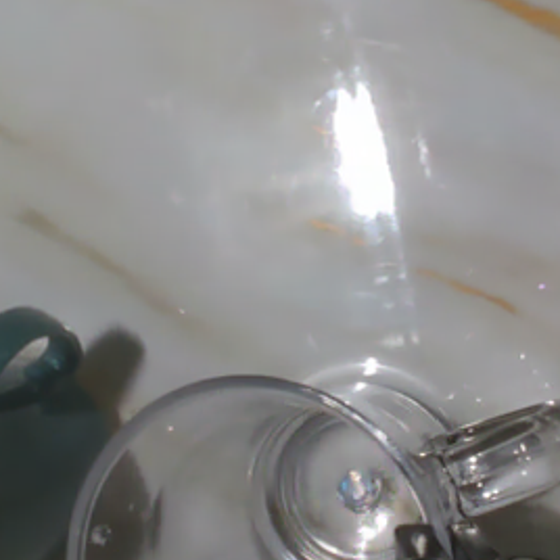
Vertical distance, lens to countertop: 0.345 m
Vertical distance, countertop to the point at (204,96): 0.000 m
